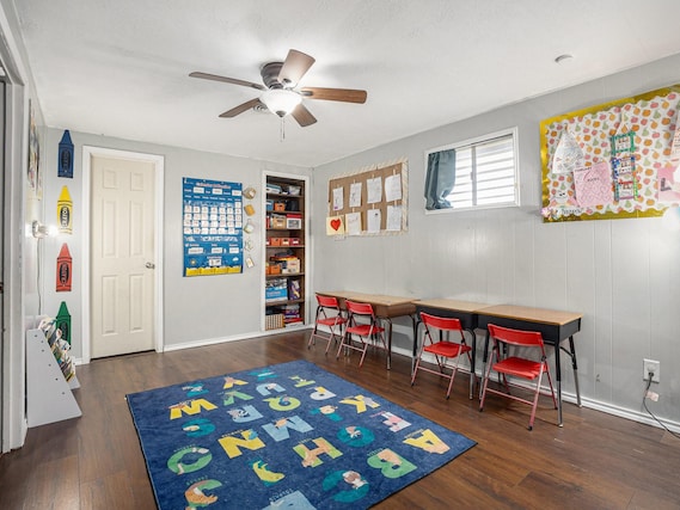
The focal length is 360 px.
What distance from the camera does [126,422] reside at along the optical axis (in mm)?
2669

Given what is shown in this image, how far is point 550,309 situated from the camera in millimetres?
2925

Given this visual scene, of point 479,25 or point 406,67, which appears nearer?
point 479,25

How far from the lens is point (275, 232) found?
5.84 metres

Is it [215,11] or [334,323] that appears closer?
[215,11]

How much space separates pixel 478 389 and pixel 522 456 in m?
1.01

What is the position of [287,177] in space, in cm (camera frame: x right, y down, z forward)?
(-79, -118, 551)

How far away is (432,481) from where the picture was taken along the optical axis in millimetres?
1893

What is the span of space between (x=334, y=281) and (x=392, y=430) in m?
3.05

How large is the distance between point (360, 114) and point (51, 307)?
378cm

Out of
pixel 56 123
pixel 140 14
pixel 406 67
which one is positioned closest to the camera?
pixel 140 14

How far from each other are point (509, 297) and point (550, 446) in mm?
1311

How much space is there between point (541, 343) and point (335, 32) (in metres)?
2.42

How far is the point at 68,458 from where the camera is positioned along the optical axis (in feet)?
7.31

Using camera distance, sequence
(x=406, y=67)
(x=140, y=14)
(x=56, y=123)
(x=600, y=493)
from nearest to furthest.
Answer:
(x=600, y=493) → (x=140, y=14) → (x=406, y=67) → (x=56, y=123)

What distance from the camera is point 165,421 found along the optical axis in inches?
103

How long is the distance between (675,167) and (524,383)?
1.98 meters

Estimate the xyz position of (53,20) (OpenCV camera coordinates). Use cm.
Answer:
(-167, -137, 217)

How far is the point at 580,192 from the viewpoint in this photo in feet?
9.00

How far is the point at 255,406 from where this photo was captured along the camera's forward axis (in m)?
2.82

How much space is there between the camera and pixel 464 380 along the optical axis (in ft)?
11.1

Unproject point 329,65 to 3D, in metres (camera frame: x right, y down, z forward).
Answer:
(-0.07, -1.37, 2.59)
